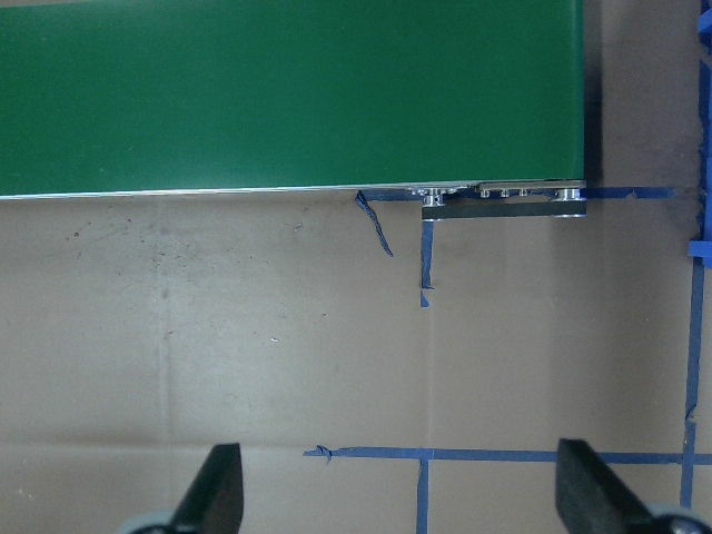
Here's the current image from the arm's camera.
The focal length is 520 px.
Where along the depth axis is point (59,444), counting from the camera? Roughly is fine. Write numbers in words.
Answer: Fifty centimetres
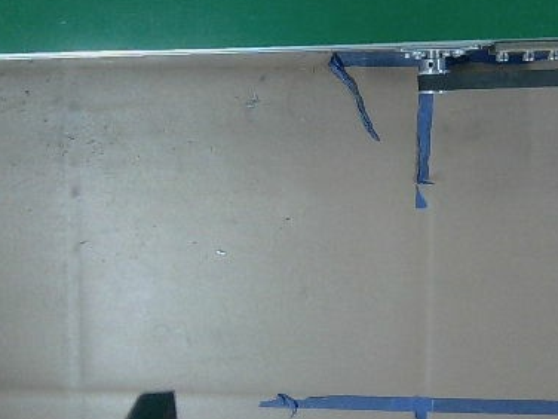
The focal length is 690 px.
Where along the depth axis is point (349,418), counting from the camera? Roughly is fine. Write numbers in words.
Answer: Fifty centimetres
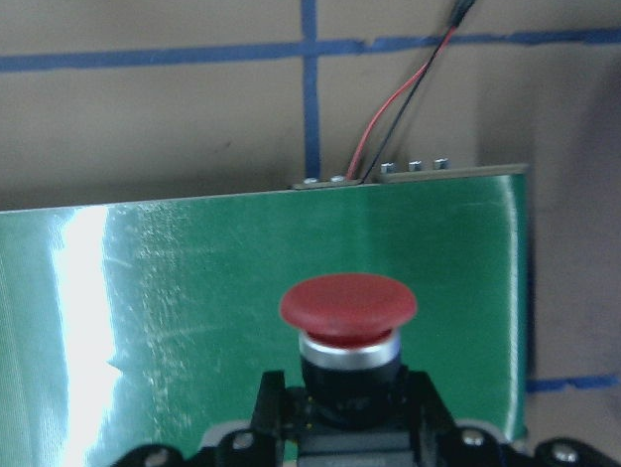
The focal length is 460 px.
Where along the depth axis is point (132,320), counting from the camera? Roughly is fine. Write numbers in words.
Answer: Twenty-five centimetres
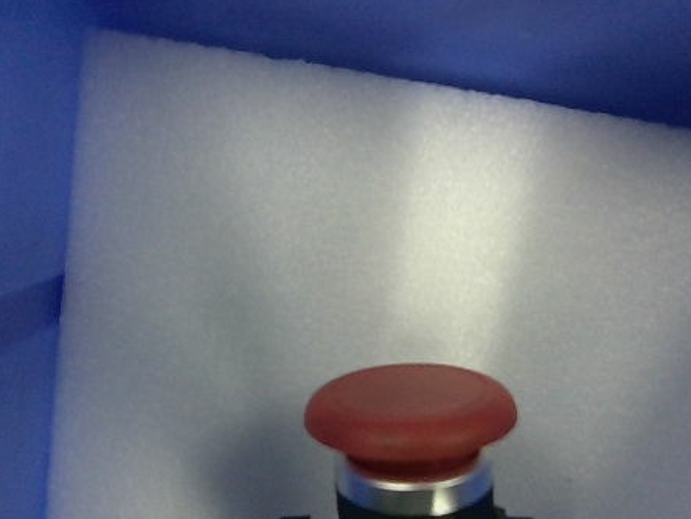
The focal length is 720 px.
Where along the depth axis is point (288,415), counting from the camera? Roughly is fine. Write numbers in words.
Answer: Seventeen centimetres
